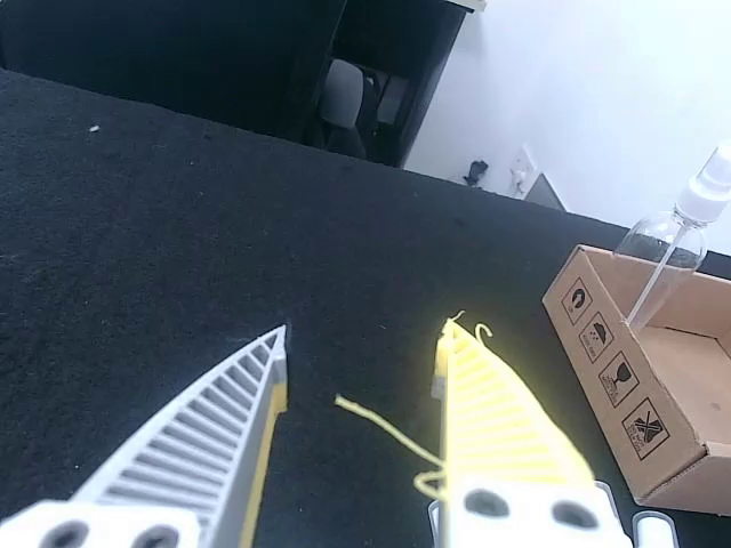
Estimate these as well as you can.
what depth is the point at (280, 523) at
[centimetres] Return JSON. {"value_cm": 20.4}
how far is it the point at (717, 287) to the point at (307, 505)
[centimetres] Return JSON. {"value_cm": 31.4}
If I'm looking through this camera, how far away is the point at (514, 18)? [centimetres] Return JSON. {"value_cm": 147.0}
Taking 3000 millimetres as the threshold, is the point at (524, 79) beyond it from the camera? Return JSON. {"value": false}
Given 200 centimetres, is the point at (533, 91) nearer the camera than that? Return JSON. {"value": true}
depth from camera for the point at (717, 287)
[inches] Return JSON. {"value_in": 14.0}
